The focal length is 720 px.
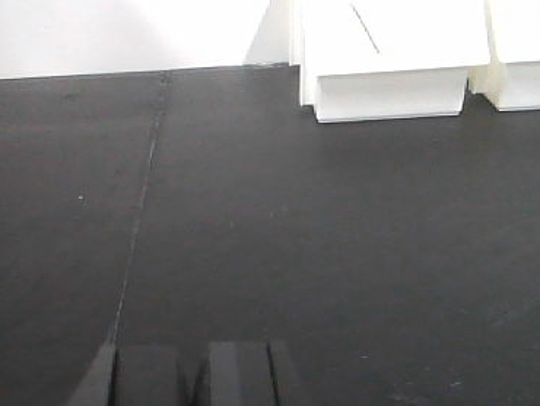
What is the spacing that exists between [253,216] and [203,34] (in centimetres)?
38.4

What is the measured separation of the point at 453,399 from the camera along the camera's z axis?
34.9 cm

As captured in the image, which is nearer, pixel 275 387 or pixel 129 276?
pixel 275 387

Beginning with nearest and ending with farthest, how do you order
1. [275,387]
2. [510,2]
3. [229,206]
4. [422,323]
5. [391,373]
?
[275,387]
[391,373]
[422,323]
[229,206]
[510,2]

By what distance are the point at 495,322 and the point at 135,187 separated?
0.954ft

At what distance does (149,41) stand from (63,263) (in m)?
0.43

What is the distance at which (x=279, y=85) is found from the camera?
77.2 centimetres

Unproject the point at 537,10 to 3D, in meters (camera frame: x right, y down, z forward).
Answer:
(0.230, -0.166, 0.661)

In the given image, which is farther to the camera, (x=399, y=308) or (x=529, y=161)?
(x=529, y=161)

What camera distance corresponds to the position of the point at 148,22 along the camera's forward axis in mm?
825

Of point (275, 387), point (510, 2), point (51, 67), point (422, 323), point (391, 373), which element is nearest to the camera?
point (275, 387)

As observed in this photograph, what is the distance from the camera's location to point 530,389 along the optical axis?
0.36m

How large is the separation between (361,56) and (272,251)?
0.964 ft

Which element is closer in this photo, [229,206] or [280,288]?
[280,288]

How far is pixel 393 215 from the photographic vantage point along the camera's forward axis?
0.51 metres

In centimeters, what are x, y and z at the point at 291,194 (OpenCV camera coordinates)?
(1.6, -0.6, 54.6)

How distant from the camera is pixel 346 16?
686mm

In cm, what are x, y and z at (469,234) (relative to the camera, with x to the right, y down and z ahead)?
(12.8, 2.1, 48.7)

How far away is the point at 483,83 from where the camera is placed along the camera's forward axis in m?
0.70

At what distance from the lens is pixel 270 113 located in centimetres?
70.2

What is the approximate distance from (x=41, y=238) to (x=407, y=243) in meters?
0.25

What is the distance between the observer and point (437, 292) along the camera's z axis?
428mm

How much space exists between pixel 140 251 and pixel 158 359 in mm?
377
